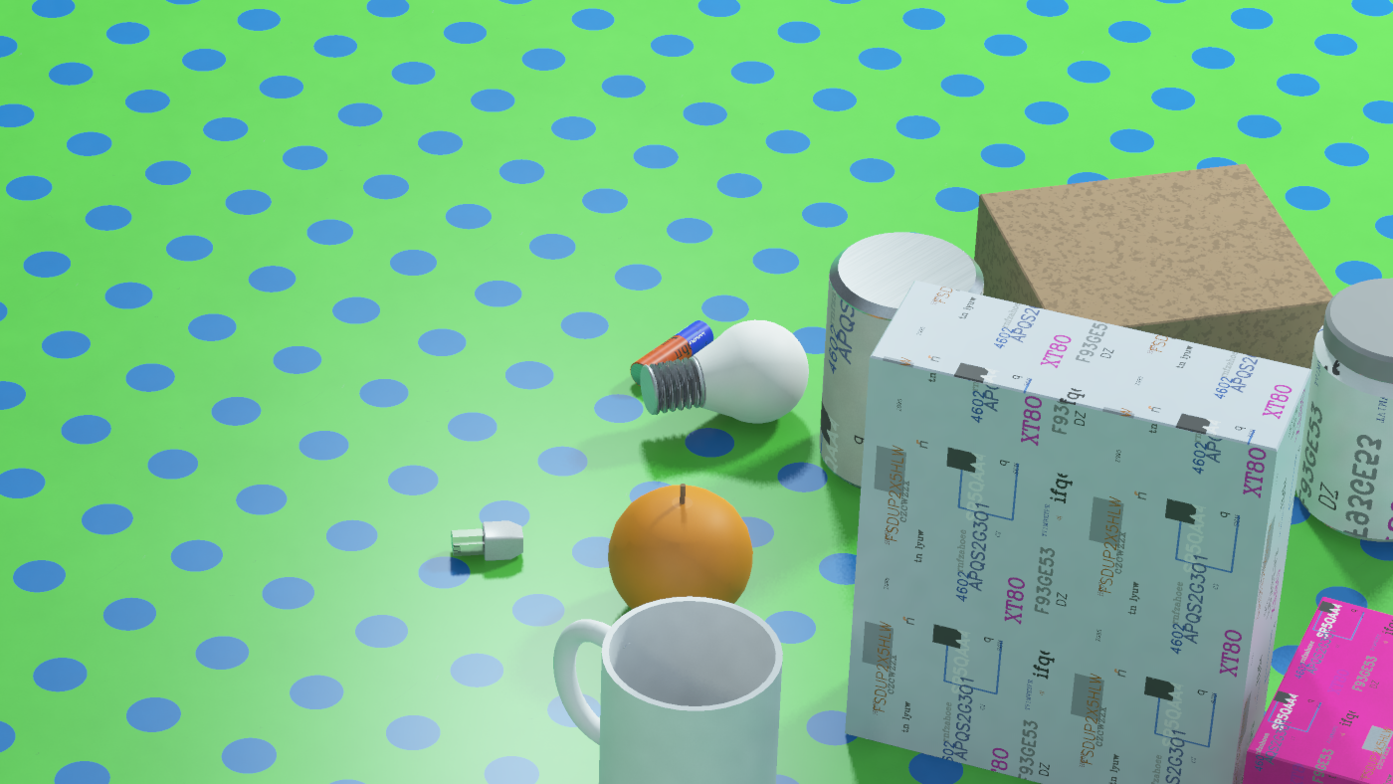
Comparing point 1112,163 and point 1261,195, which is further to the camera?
point 1112,163

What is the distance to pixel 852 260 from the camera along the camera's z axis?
204.7 cm

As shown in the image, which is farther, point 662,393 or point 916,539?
point 662,393

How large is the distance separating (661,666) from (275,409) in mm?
333

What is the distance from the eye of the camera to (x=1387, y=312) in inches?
79.83

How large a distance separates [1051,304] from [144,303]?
46.7cm

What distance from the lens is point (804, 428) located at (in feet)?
6.96

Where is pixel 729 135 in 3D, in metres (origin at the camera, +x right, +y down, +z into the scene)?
(0.018, -0.140, 2.342)

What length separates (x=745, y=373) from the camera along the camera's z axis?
2091mm

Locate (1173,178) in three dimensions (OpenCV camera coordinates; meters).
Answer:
(0.245, -0.109, 2.193)

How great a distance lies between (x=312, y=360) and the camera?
7.076 ft

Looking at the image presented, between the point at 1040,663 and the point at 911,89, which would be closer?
the point at 1040,663

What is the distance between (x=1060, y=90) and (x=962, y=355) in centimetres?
60.6

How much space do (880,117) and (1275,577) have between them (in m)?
0.58

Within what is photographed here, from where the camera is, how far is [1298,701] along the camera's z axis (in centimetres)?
184.1

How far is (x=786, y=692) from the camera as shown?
6.412 feet

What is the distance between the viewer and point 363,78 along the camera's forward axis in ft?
7.81
